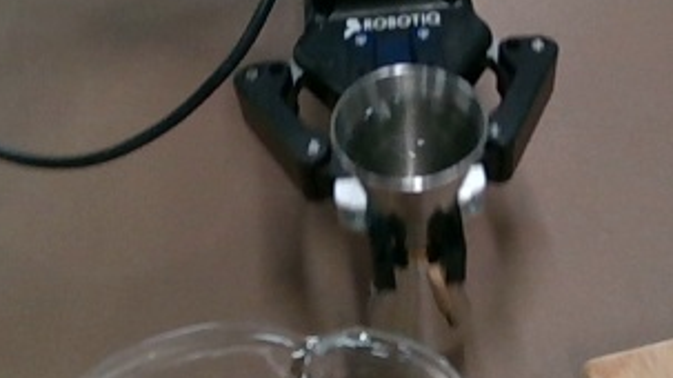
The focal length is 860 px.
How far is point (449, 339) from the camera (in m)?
0.376
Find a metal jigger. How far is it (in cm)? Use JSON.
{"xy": [412, 123], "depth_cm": 29.9}
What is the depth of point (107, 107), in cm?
51.5
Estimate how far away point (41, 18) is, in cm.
58.3
